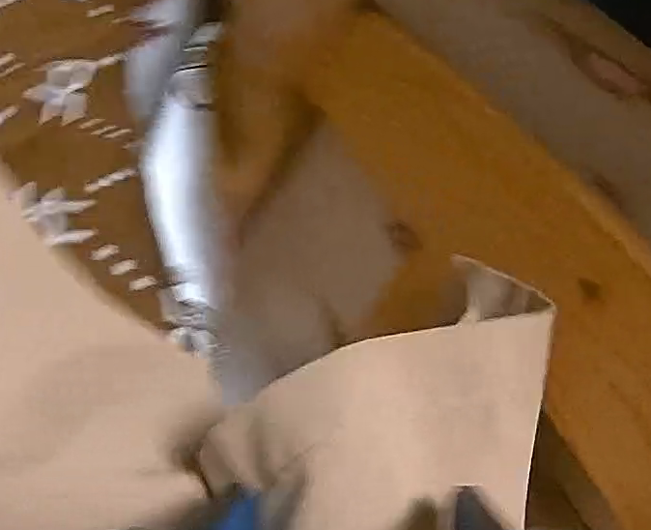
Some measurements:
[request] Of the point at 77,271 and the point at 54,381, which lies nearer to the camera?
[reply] the point at 54,381
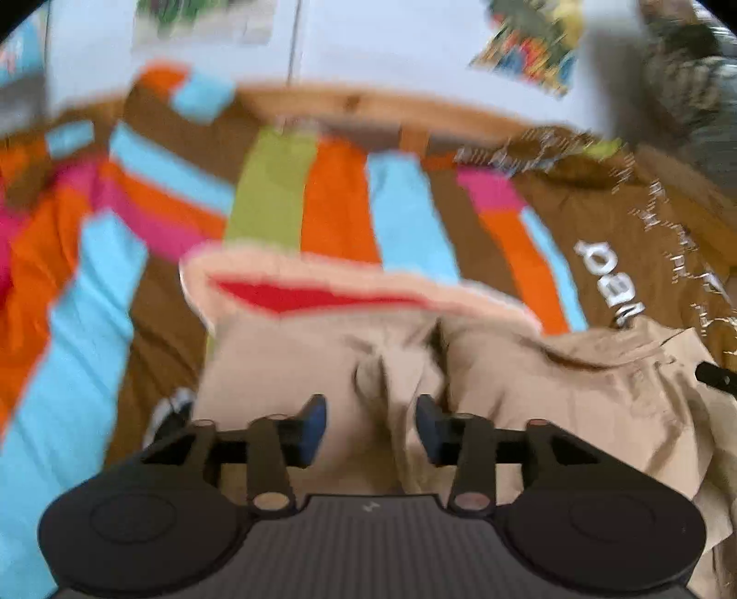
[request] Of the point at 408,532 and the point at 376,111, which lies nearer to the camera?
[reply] the point at 408,532
